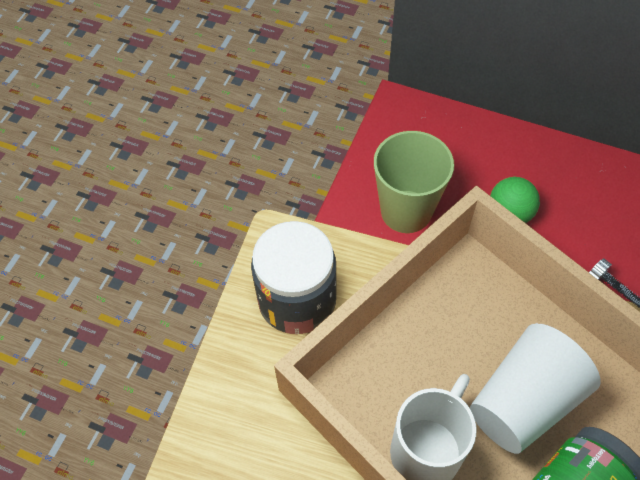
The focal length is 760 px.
* **the mug at pixel (433, 433) distance to camera (centimeters):** 77
* **the cup at pixel (414, 174) depth (from camera) (centimeters):** 90
* **dist the cup at pixel (414, 174) to the mug at pixel (433, 433) (centimeters):** 30
* **less depth (the ball at pixel (517, 197) vs point (321, 111)):** ball at pixel (517, 197)
* **proximity winner point (23, 343) vs the jar at pixel (294, 277):** jar at pixel (294, 277)
